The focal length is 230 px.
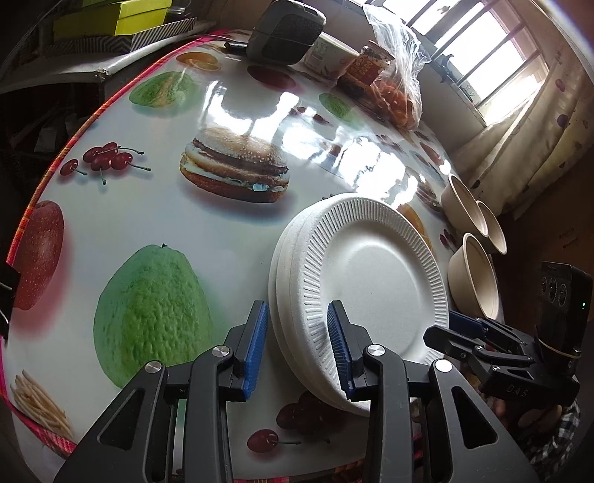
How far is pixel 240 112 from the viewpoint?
0.208 m

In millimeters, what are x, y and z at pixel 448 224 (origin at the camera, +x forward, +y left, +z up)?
(332, -267, 43)

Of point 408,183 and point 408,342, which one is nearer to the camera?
point 408,342

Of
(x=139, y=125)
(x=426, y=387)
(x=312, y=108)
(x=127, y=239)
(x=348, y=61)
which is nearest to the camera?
(x=426, y=387)

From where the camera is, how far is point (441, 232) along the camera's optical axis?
0.302 metres

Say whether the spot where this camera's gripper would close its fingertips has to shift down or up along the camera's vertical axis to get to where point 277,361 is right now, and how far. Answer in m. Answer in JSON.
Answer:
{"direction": "down", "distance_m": 0.034}

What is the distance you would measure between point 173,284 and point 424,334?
185 millimetres

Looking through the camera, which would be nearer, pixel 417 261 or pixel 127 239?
pixel 127 239

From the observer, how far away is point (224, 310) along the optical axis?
0.128m

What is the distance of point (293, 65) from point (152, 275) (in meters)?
0.455

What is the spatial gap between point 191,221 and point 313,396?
14.0 cm

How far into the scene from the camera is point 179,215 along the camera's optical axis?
138 mm

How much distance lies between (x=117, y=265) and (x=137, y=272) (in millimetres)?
15

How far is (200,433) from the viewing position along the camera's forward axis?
4.1 cm

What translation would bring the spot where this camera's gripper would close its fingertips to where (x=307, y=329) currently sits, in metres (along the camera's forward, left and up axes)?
(-0.017, -0.006, -0.007)

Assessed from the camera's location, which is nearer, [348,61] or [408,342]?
[408,342]

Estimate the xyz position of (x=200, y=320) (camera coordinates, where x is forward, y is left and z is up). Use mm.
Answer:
(119, 55, -41)

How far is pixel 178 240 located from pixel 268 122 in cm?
16.8

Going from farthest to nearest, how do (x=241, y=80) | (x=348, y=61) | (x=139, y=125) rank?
(x=348, y=61)
(x=241, y=80)
(x=139, y=125)

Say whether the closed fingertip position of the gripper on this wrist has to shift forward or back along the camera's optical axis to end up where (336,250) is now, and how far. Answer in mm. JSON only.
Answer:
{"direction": "forward", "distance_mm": 23}

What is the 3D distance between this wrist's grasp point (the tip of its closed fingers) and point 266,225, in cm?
6.6

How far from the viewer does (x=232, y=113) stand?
0.202 m

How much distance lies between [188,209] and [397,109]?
1.632ft

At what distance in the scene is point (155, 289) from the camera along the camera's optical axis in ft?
0.371

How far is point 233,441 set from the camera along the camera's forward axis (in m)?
0.093

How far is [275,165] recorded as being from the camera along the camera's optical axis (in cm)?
19.6

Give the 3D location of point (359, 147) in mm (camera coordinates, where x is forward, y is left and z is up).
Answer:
(286, -89, 142)
